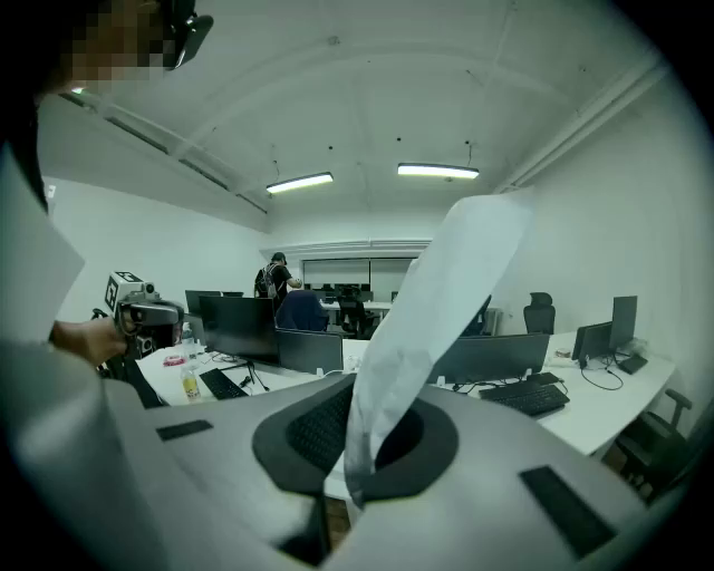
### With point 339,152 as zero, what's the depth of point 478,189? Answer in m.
0.59

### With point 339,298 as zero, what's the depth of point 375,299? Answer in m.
1.03

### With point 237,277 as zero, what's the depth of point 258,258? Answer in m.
0.61

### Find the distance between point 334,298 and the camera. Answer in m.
3.80

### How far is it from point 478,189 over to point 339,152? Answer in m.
2.97

